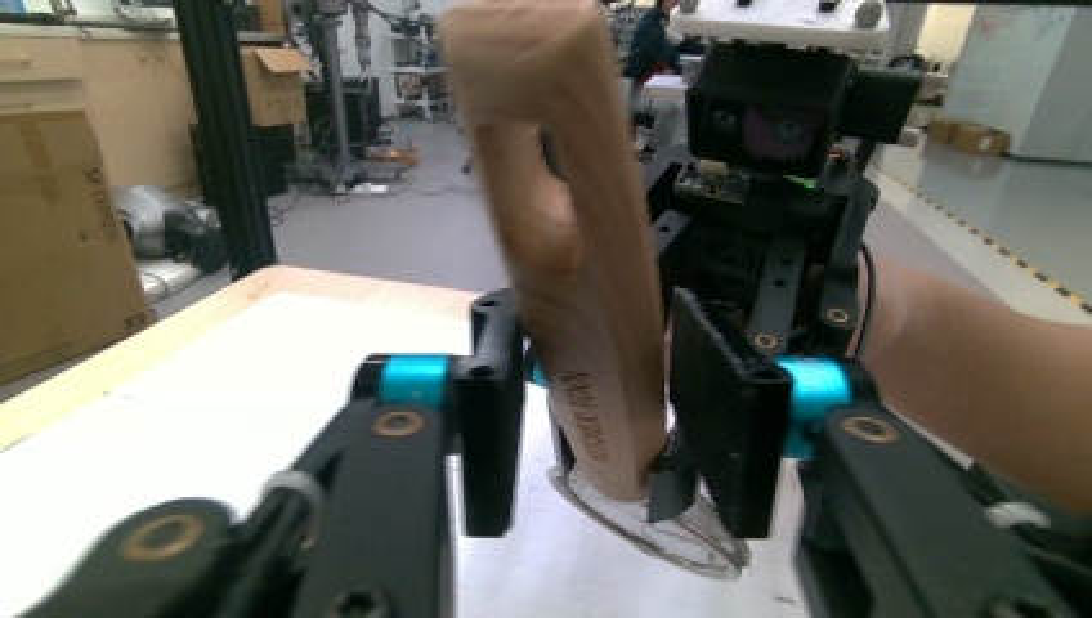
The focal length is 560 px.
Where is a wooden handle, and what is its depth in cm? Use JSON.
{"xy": [529, 52], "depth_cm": 7.5}
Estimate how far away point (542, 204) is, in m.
0.095
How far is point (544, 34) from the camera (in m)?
0.074
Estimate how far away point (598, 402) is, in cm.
11.0
